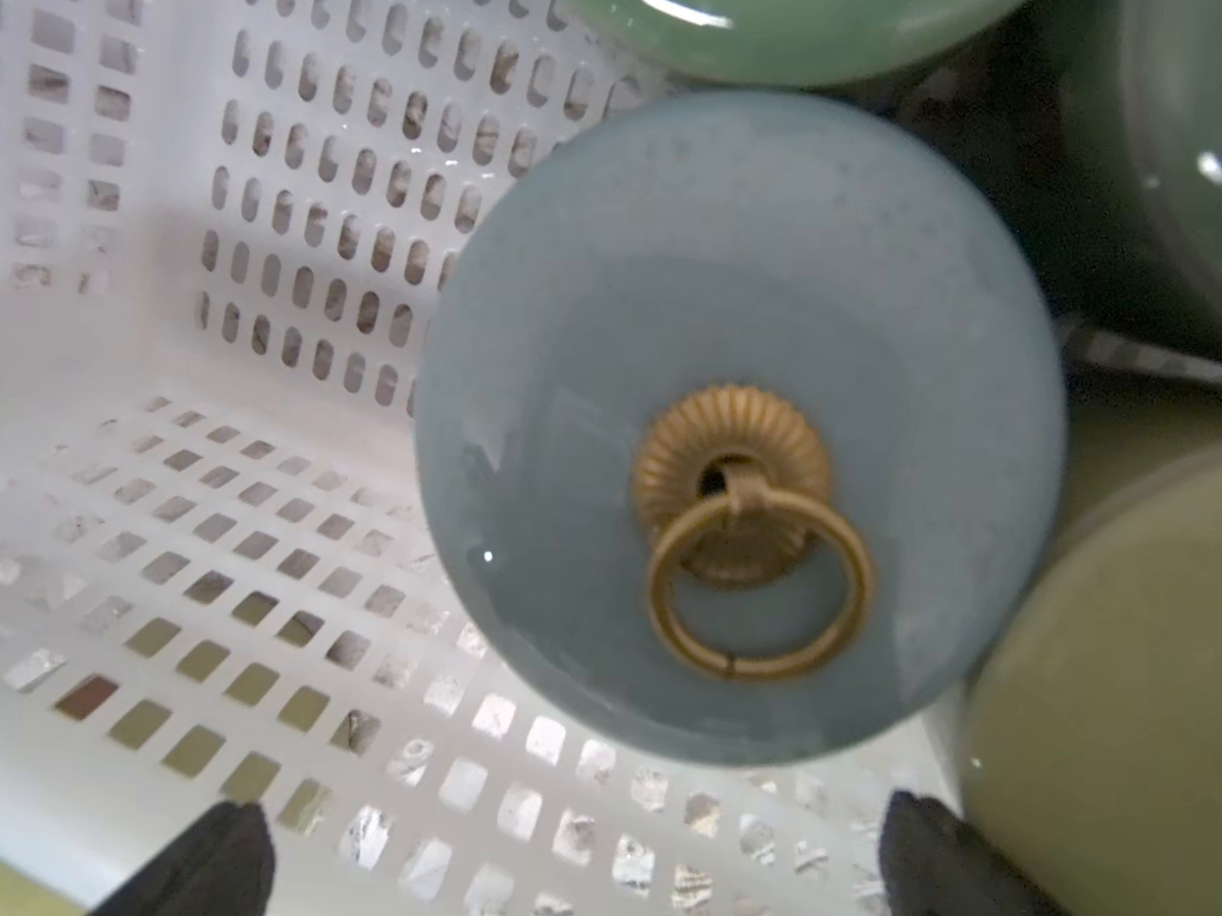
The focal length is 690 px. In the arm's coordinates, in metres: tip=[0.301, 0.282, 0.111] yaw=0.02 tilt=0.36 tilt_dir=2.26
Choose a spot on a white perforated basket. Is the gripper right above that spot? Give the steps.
White perforated basket: pixel (66, 156)
Where the gripper would land: (583, 836)
Error right in the image: about -0.134 m
Error up in the image: about 0.098 m
Image right, in the arm's axes = (cos(yaw), sin(yaw)) = (cos(0.02), sin(0.02)) = (1.000, 0.020)
Image up, in the arm's axes = (-sin(yaw), cos(yaw)) = (-0.020, 1.000)
Move = error right * image right + error up * image up = -0.134 * (1.000, 0.020) + 0.098 * (-0.020, 1.000) = (-0.136, 0.095) m
Goal = tip + move = (0.301, 0.282) + (-0.136, 0.095) = (0.165, 0.377) m
Length of the move = sqrt((-0.136)^2 + 0.095^2) = 0.166 m
Lined up (within 0.02 m)? 0.166 >= 0.02, so no
